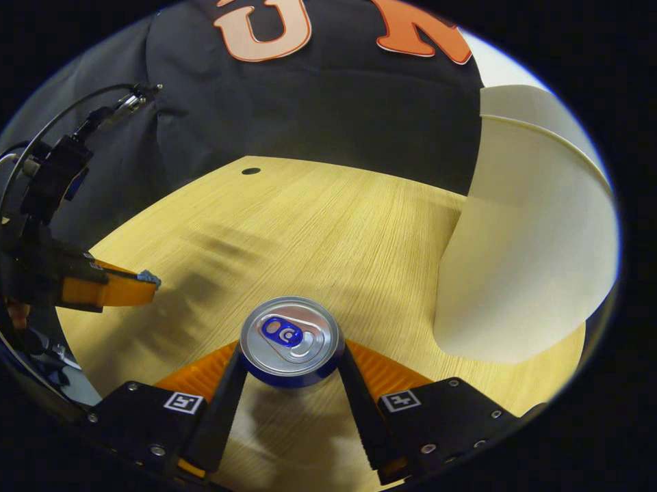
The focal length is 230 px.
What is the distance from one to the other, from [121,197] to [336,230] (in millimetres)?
691

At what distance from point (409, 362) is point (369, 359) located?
0.12 m

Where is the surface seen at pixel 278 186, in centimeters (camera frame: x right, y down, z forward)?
(-11.3, -16.0, 49.1)

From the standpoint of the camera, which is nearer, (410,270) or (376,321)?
(376,321)

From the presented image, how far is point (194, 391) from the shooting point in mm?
67

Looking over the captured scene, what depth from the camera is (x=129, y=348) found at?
0.530 feet

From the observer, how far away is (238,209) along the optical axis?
0.42 metres

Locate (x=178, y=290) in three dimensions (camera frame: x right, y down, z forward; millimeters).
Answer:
(-211, 73, 252)

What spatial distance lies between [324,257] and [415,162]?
1.249 ft

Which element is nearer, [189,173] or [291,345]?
[291,345]

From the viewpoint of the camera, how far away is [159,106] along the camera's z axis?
0.43 metres

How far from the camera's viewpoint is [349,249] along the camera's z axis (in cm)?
33.7

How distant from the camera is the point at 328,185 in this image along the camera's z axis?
495 mm

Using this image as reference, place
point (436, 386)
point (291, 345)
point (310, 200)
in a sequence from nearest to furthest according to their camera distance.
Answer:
point (436, 386), point (291, 345), point (310, 200)

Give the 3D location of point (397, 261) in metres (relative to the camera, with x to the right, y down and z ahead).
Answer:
(0.104, 0.025, 0.318)

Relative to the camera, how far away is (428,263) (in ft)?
1.03

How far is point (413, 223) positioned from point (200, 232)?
0.40 m

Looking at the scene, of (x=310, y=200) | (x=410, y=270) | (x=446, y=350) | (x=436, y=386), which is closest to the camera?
(x=436, y=386)

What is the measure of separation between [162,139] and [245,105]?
362 millimetres

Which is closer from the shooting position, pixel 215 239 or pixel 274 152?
pixel 215 239

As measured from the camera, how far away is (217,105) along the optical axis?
49.5 cm

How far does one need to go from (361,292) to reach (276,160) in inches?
21.37

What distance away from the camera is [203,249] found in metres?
0.33
